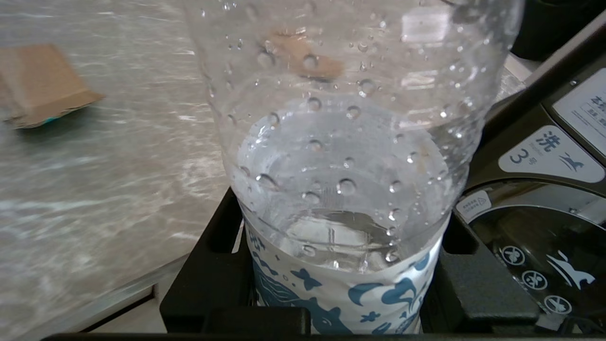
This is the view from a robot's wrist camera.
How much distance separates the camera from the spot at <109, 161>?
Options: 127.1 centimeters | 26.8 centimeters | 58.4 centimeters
26.8 centimeters
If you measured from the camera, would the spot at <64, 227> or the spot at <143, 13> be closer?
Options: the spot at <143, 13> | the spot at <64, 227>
the spot at <64, 227>
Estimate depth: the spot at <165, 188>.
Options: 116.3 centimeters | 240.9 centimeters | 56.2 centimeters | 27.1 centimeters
27.1 centimeters
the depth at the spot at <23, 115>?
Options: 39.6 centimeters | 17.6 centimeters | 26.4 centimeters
26.4 centimeters
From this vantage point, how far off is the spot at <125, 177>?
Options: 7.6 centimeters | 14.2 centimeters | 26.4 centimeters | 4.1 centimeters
26.4 centimeters
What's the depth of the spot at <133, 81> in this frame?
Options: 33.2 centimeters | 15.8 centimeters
33.2 centimeters
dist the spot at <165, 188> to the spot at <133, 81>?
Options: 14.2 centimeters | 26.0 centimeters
14.2 centimeters
